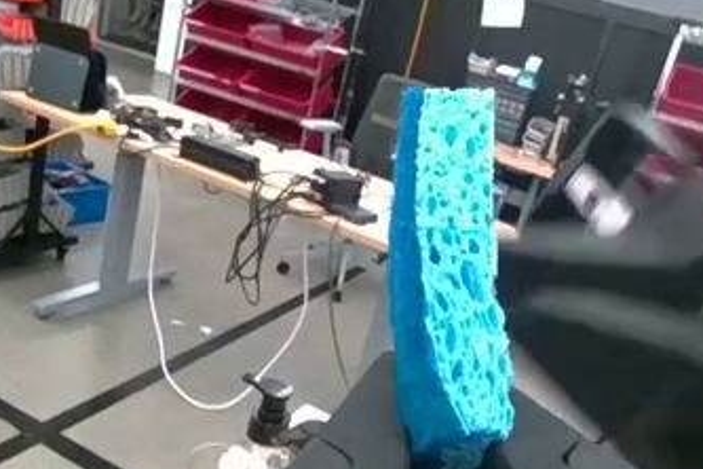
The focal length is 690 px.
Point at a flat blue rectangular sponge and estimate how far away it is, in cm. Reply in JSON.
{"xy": [444, 265], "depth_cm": 8.5}
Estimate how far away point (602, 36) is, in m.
4.571
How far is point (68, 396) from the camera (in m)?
2.192
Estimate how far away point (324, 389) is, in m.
2.651
